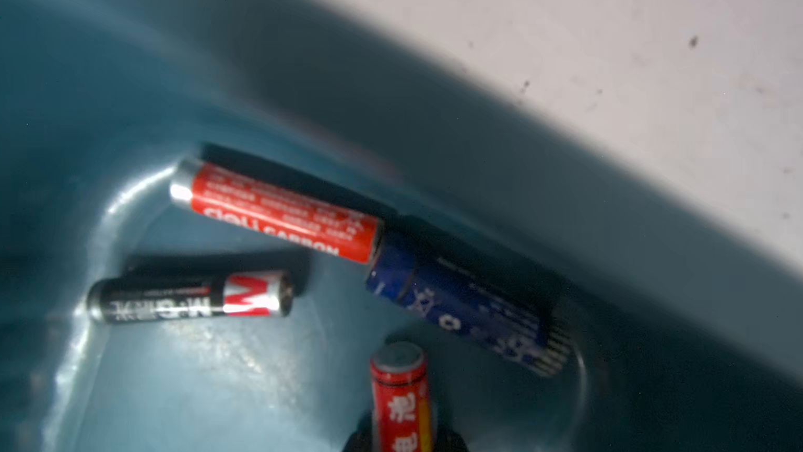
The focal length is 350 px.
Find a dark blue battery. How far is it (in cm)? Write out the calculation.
Position in the image: (469, 303)
Opposite edges: (372, 254), (570, 357)
Apparent size = sqrt((570 - 372)^2 + (357 - 254)^2) = 223 px
Physical size ≈ 5.1 cm
Depth = focal length * physical size / apparent size = 350 * 5.1 / 223 = 8.0 cm
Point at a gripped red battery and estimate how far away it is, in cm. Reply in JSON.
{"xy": [403, 451], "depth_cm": 8.2}
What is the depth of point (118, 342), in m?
0.083
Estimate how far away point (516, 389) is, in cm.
9.0
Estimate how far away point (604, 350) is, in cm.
8.9
